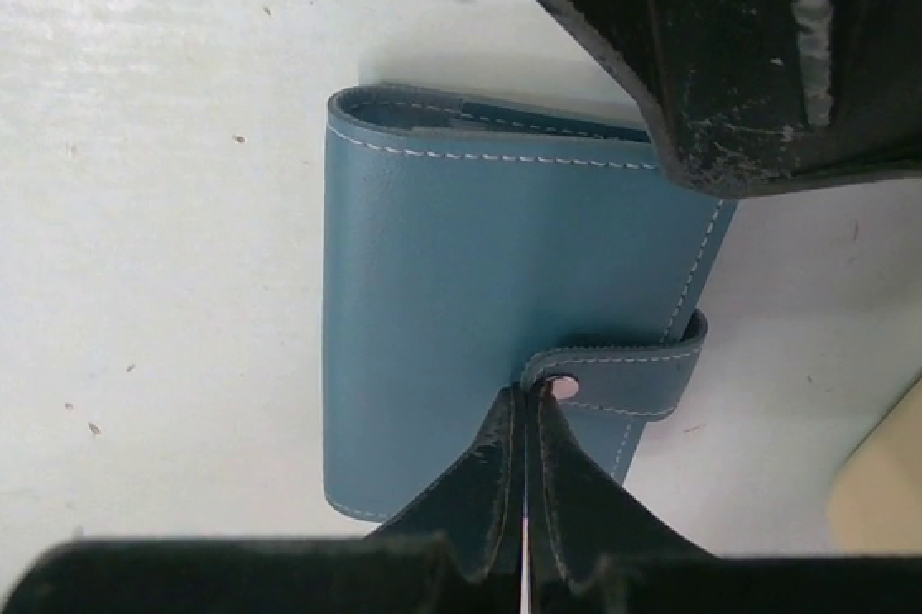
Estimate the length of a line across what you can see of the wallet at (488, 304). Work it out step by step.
Real span ≈ 7.3 cm
Edges: (324, 302), (694, 308)
Span in the image = √((694 − 324)² + (308 − 302)²) = 370 px
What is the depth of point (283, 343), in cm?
15.9
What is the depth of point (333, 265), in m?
0.13
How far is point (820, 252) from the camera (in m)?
0.16
